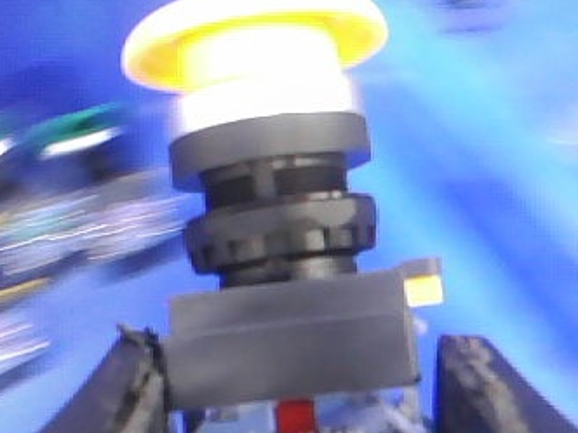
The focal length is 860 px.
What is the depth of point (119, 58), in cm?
36.5
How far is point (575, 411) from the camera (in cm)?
29.6
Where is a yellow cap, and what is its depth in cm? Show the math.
Location: (244, 30)
Edge pixels: (121, 51), (380, 13)
Size in the image = sqrt((380 - 121)^2 + (51 - 13)^2) = 262 px
Actual size ≈ 3.7 cm
Depth = focal length * actual size / size in the image = 860 * 3.7 / 262 = 12.1 cm
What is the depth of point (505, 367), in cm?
10.2
